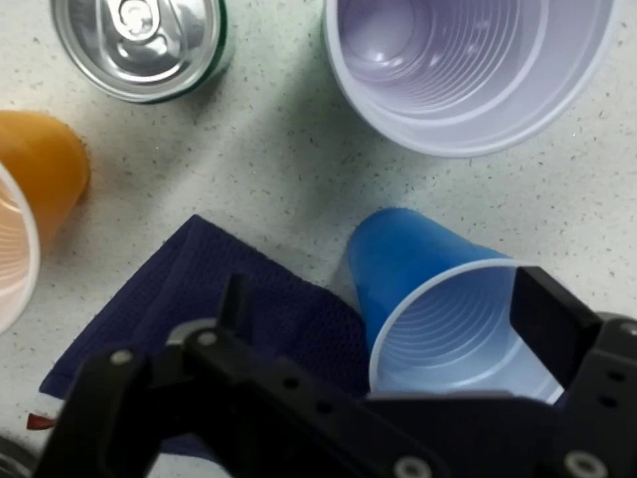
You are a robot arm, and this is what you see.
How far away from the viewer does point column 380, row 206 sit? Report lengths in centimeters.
That's 29.9 cm.
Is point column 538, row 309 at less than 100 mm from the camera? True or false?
False
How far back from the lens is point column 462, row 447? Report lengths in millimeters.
Depth: 85 mm.
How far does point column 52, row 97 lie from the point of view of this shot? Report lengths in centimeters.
It's 24.7 cm away.
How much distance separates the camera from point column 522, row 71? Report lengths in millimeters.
About 187 mm.
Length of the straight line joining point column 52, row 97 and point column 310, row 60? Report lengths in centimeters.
Estimated: 13.8 cm.
